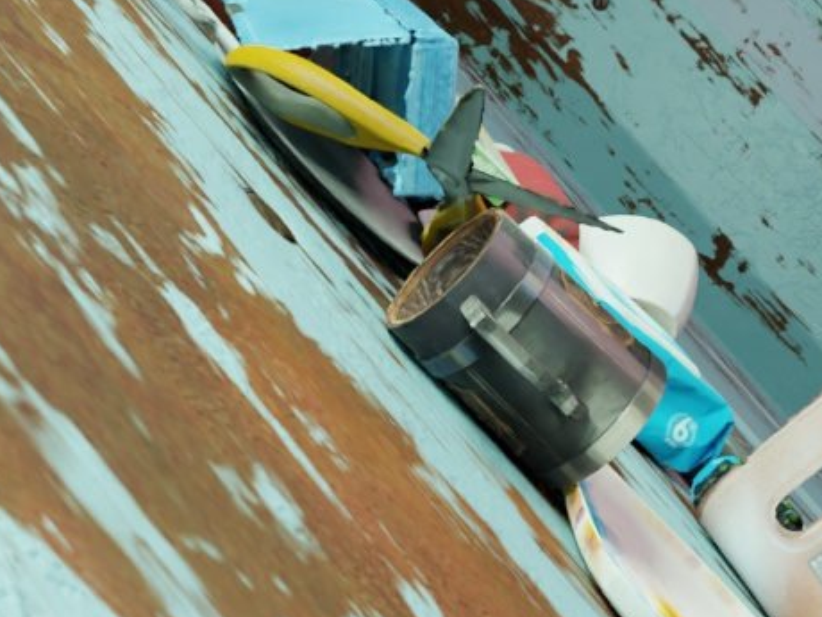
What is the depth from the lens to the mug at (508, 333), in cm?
73.3
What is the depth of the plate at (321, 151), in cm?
89.9
